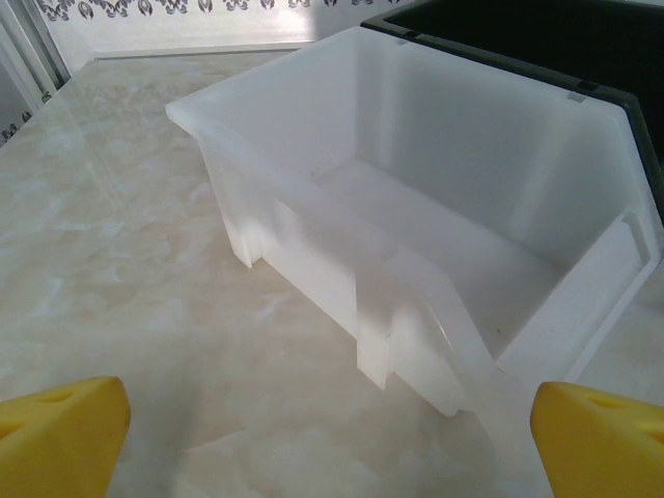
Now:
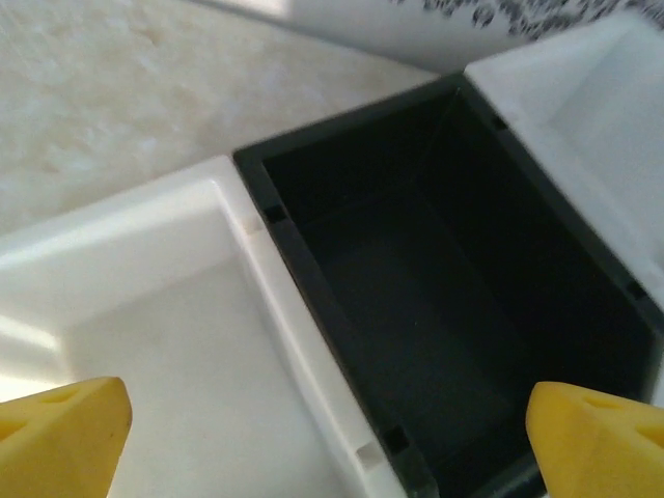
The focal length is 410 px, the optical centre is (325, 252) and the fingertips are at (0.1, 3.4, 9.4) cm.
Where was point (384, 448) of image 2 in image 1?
[582, 92]
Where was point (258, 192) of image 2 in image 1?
[392, 31]
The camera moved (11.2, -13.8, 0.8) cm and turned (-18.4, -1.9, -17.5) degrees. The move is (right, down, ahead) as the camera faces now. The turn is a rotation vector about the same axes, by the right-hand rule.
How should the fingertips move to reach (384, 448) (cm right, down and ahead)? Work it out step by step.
In image 1: (582, 92)
Lens distortion: small
Corrected for the turn = (582, 92) rotated by (18.4, 1.9, 17.5) degrees = (713, 22)
Disparity in y = 22 - 448 = -426 px
Pixels from centre = 22 - 252 = -230 px
Depth = (focal length * move down - pixels from centre * move ahead) / disparity = (410 * (-13.8) - (-230) * 0.8) / (-426) = (-5658 - (-184)) / (-426) = -5474 / (-426) = 12.8 cm
Right of the camera = (x - centre x) * depth / focal length = (384 - 325) * 12.8 / 410 = 1.8 cm
Down from the camera = (y - centre y) * depth / focal length = (448 - 252) * 12.8 / 410 = 6.1 cm
From the fingertips = (right, down, depth) - fingertips = (1.8, 6.1, 12.8) - (0.1, 3.4, 9.4) = (1.7, 2.7, 3.4) cm
If I closed now, would that point be between the fingertips? no
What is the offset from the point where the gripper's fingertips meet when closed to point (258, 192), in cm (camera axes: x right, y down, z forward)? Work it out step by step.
In image 1: (392, 31)
Lens distortion: small
Corrected for the turn = (392, 31) rotated by (18.4, 1.9, 17.5) degrees = (531, -138)
Disparity in y = -138 - 192 = -330 px
Pixels from centre = -138 - 252 = -390 px
Depth = (focal length * move down - pixels from centre * move ahead) / disparity = (410 * (-13.8) - (-390) * 0.8) / (-330) = (-5658 - (-312)) / (-330) = -5346 / (-330) = 16.2 cm
Right of the camera = (x - centre x) * depth / focal length = (258 - 325) * 16.2 / 410 = -2.6 cm
Down from the camera = (y - centre y) * depth / focal length = (192 - 252) * 16.2 / 410 = -2.4 cm
From the fingertips = (right, down, depth) - fingertips = (-2.6, -2.4, 16.2) - (0.1, 3.4, 9.4) = (-2.7, -5.8, 6.8) cm
If I closed now, would that point be between the fingertips? no
